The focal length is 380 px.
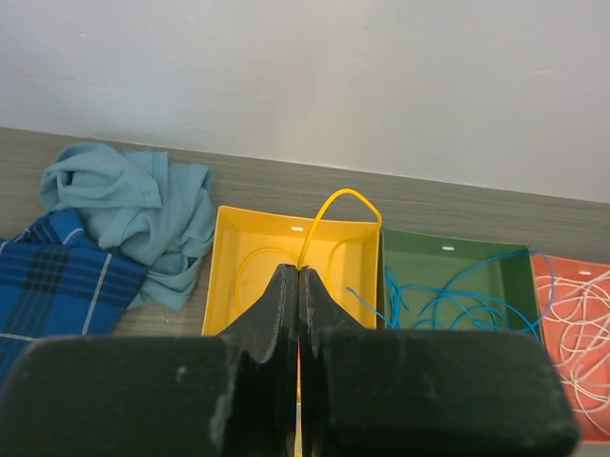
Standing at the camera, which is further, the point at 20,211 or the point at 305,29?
the point at 20,211

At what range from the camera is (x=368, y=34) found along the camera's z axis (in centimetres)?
32.3

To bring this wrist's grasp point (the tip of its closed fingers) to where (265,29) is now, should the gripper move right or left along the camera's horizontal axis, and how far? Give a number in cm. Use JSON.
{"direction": "left", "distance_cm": 3.2}

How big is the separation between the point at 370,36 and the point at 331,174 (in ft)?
0.714

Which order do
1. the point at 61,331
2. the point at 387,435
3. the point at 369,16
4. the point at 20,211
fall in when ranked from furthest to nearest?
the point at 20,211 > the point at 61,331 > the point at 369,16 > the point at 387,435

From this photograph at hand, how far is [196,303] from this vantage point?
1.416ft

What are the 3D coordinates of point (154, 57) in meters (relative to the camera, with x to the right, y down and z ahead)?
(-0.147, -0.169, 0.362)

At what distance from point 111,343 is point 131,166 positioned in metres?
0.406

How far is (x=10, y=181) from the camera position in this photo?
1.499 ft

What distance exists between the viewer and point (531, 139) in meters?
0.437

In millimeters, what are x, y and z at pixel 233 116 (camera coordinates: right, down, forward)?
(-84, -134, 438)

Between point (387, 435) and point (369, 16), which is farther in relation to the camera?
point (369, 16)

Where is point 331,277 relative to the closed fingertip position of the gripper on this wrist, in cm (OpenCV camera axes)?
(3.5, 4.0, 31.4)

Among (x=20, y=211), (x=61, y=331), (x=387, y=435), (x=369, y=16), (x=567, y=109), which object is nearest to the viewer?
(x=387, y=435)

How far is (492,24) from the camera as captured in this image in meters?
0.304

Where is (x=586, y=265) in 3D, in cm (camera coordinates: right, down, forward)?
(33.9, 4.2, 44.6)

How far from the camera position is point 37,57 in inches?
14.65

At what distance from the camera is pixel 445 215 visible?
0.519m

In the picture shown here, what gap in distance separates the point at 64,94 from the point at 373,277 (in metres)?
0.406

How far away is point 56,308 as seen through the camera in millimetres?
351

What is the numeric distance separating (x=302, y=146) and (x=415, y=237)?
0.182 meters

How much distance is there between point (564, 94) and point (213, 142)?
397mm

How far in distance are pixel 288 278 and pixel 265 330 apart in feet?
0.140

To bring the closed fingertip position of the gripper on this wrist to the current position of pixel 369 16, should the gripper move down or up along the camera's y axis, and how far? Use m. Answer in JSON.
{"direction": "up", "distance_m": 0.195}

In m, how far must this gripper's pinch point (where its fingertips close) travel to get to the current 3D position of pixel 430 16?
0.268

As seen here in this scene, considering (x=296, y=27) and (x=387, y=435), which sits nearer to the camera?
(x=387, y=435)

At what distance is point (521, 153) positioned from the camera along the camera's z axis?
1.521 feet
